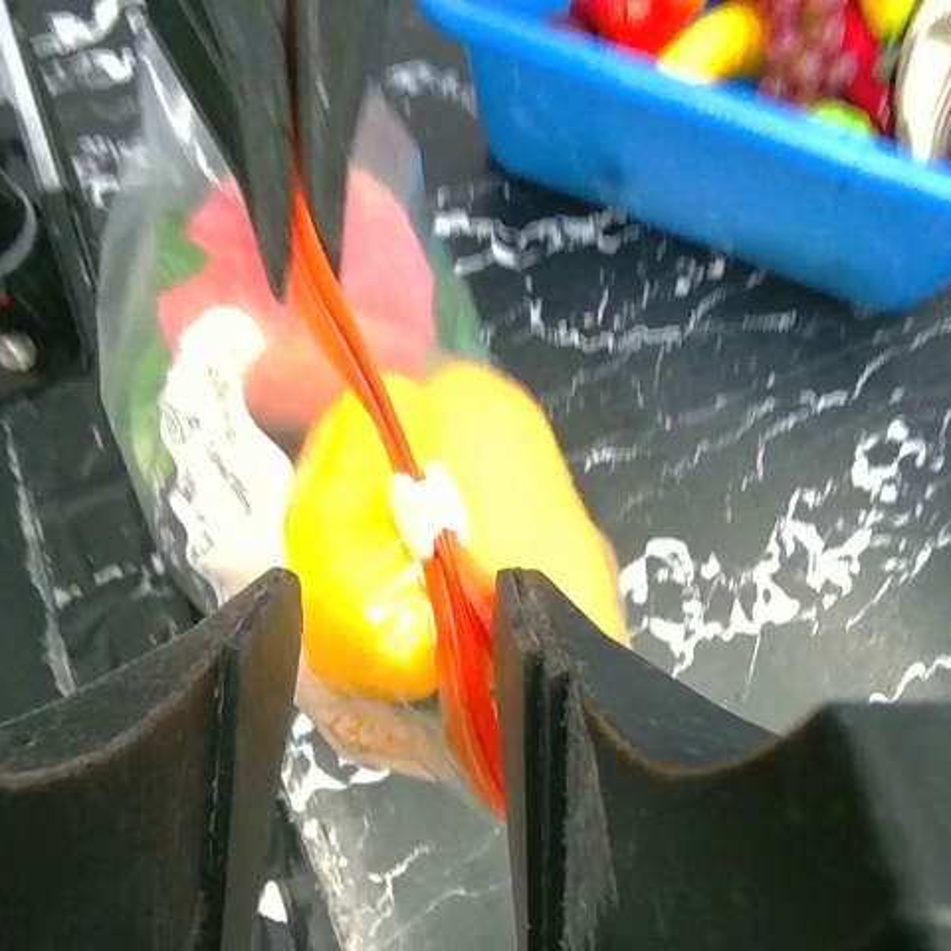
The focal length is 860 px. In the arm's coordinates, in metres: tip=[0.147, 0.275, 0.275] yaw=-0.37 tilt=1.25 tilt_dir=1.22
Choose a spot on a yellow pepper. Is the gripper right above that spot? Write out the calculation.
Yellow pepper: at (474, 421)
Where the gripper would land: (399, 595)
Gap right in the picture ~ 0.015 m
Gap up in the picture ~ 0.036 m
Picture right, in the arm's axes = (cos(yaw), sin(yaw)) = (cos(-0.37), sin(-0.37)) = (0.932, -0.362)
Picture up, in the arm's axes = (-sin(yaw), cos(yaw)) = (0.362, 0.932)
Move = gap right * picture right + gap up * picture up = 0.015 * (0.932, -0.362) + 0.036 * (0.362, 0.932) = (0.027, 0.028) m
New position = tip + move = (0.147, 0.275) + (0.027, 0.028) = (0.174, 0.303) m
Distance to move = sqrt(0.027**2 + 0.028**2) = 0.039 m
Lined up (within 0.02 m)? 0.039 >= 0.02, so no
